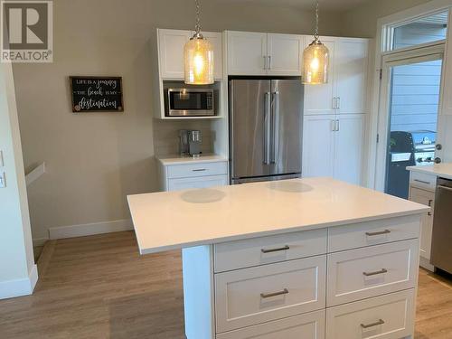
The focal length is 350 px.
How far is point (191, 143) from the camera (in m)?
4.129
